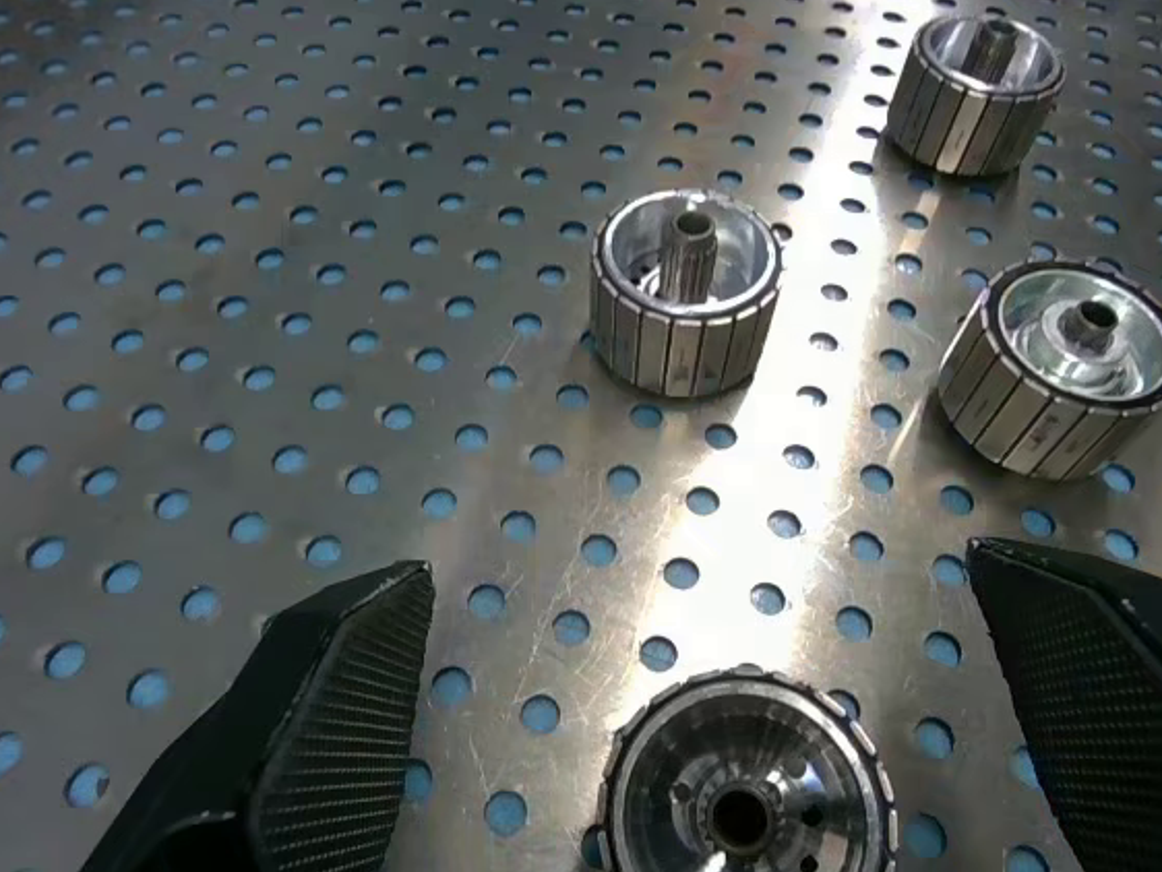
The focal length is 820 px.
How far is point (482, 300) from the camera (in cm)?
18.3
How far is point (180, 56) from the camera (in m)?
0.23
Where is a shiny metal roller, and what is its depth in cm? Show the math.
Pixel: (685, 259)
Edge pixels: (686, 191), (686, 395)
Apparent size = 395 - 191 = 204 px
Actual size: about 4.1 cm
Distance from the camera = focal length * actual size / apparent size = 820 * 4.1 / 204 = 16.5 cm
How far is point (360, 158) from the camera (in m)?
0.21
